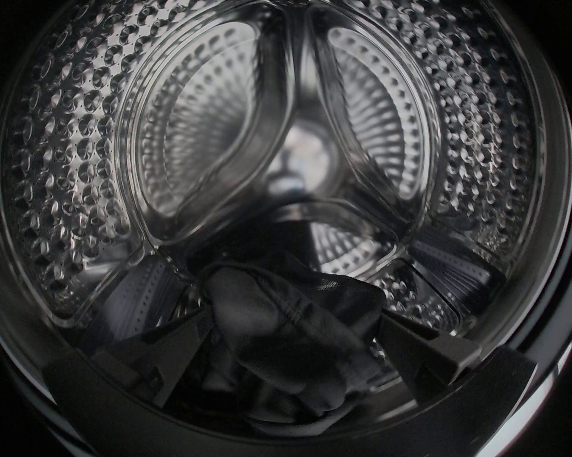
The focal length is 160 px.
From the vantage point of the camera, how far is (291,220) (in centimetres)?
19.2

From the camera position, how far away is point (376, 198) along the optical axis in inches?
7.85

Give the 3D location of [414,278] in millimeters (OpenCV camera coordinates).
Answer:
(217, 84, 206)

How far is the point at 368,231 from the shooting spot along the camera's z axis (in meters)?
0.236

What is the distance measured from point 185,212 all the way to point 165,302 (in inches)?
4.74

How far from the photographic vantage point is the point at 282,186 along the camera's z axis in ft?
0.536

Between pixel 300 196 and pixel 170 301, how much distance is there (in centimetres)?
21.7

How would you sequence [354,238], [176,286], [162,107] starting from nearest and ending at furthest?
[162,107] → [176,286] → [354,238]

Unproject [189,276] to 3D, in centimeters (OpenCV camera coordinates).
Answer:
(-15.5, 7.8, 21.8)

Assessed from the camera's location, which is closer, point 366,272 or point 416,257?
point 416,257

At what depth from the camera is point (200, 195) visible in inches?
6.59

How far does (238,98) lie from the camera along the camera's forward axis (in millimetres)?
129

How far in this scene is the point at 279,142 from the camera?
140 mm

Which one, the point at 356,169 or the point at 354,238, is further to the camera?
the point at 354,238

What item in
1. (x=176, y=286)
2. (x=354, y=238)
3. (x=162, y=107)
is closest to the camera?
(x=162, y=107)

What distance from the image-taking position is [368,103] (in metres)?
0.150

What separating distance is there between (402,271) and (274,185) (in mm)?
263

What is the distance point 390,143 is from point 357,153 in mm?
74

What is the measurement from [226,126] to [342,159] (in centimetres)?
13.0

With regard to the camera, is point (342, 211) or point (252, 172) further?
point (342, 211)

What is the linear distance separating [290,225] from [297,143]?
0.098 metres

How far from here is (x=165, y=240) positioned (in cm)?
19.2

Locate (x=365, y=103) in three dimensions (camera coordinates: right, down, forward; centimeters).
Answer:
(10.2, -15.9, 14.9)
